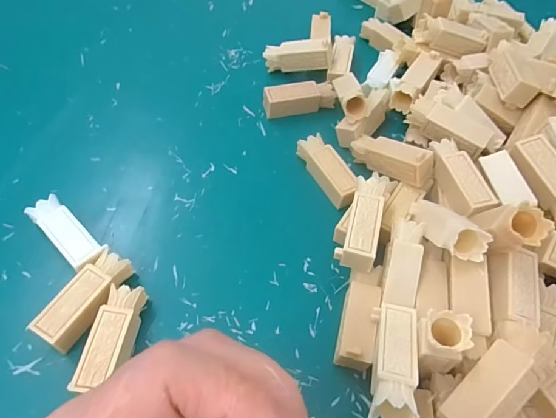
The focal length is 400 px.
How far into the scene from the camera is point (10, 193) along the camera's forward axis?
29.6 cm

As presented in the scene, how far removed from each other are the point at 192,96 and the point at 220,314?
0.673 ft

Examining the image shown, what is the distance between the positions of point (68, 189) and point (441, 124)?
0.928 feet

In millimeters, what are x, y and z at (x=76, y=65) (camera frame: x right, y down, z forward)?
(-191, -135, 381)

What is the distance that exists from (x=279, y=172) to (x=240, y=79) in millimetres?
117

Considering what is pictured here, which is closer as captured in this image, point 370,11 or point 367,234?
point 367,234

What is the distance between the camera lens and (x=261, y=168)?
0.322 meters

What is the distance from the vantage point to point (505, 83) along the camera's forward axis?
0.308 m

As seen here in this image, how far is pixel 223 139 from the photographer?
335 mm

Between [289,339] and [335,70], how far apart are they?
241mm

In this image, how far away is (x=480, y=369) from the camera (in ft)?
0.651

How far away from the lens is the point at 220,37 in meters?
0.416

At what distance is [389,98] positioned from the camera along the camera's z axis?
0.343 metres

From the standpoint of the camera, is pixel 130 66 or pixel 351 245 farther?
pixel 130 66

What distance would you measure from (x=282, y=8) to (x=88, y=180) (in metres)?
0.292

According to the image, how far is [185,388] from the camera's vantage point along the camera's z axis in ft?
0.311

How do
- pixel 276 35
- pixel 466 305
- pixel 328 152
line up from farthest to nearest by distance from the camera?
pixel 276 35, pixel 328 152, pixel 466 305

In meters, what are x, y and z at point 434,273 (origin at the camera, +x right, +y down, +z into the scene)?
(0.099, 0.041, 0.255)

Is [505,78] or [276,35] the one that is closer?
[505,78]

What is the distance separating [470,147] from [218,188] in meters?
0.190

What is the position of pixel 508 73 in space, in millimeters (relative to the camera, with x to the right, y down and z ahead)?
(177, -104, 309)

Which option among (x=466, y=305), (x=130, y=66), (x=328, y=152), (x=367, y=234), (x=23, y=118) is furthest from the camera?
(x=130, y=66)

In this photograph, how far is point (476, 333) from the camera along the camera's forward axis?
0.711 feet
